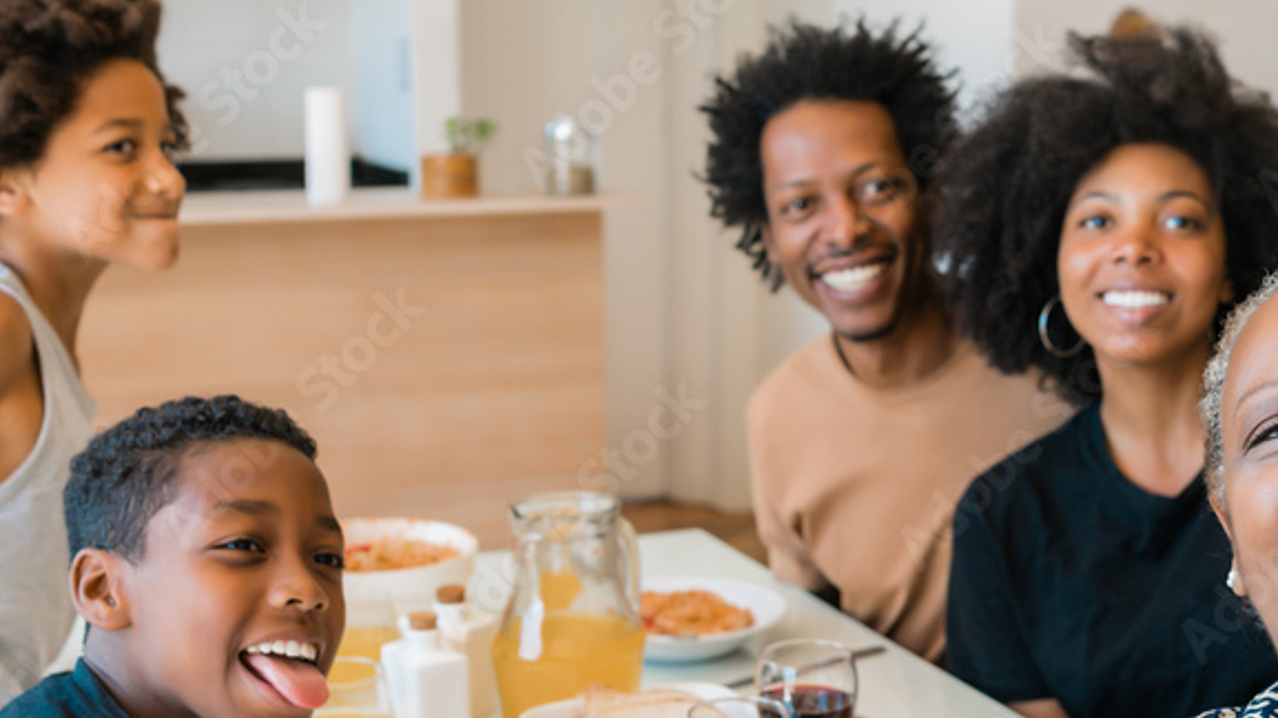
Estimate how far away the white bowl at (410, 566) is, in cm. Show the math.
Edges: (343, 573), (471, 572)
Actual size ≈ 16.4 cm
Size in pixels = √((471 − 343)² + (573 − 572)²) = 128 px
Focal length ≈ 1780 px
Depth = focal length × actual size / size in pixels = 1780 × 16.4 / 128 = 228.1 cm
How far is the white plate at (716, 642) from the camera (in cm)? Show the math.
Edges: (645, 593), (780, 593)
Actual size ≈ 16.5 cm
Size in pixels = 780 − 645 = 135 px
Depth = focal length × actual size / size in pixels = 1780 × 16.5 / 135 = 217.6 cm
